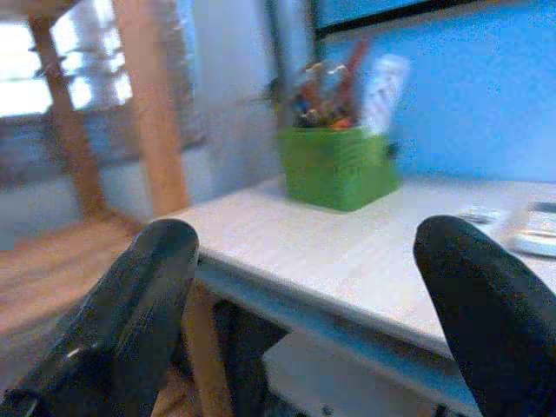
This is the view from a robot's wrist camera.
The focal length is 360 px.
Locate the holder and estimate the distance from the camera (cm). (339, 165), 49.9 centimeters
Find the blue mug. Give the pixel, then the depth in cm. This image doesn't seem to have a blue mug in it.
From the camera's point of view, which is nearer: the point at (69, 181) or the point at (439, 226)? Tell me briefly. The point at (439, 226).
